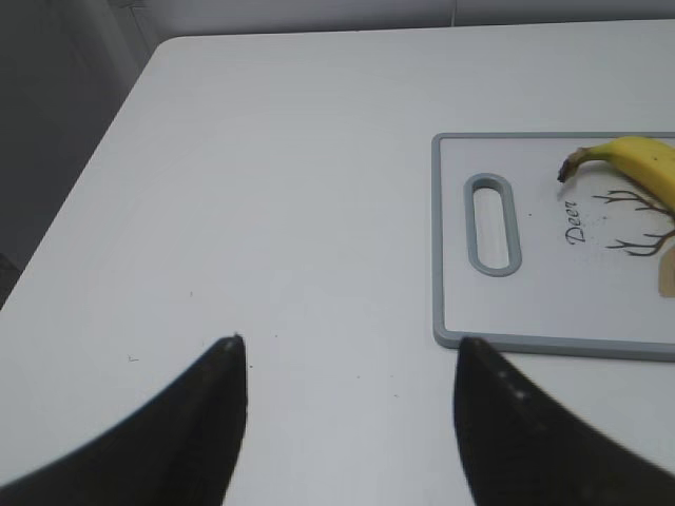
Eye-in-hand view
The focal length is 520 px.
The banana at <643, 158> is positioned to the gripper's right.
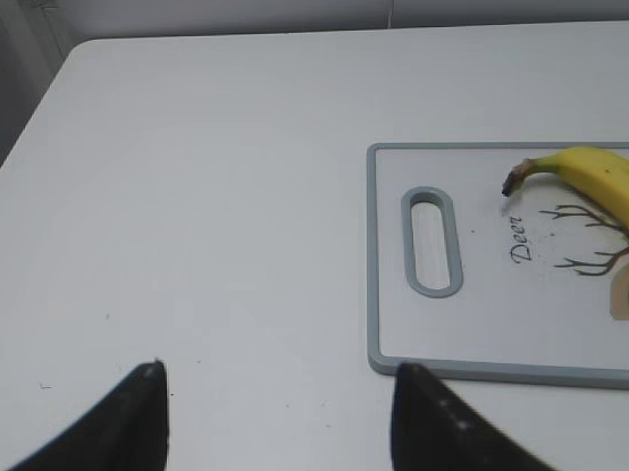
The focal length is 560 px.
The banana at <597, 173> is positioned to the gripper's right.
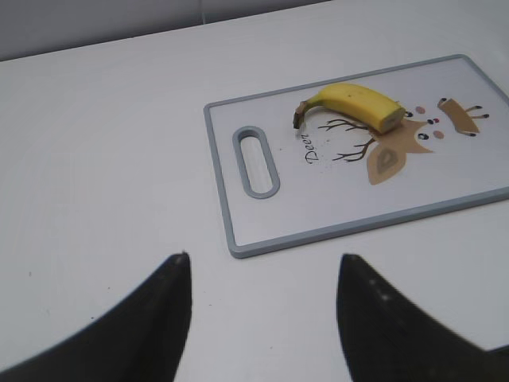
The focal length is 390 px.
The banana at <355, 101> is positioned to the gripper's right.
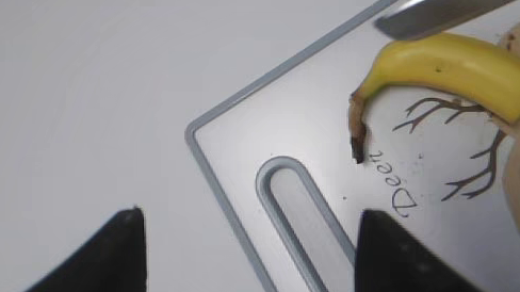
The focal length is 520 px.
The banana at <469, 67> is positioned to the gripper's right.
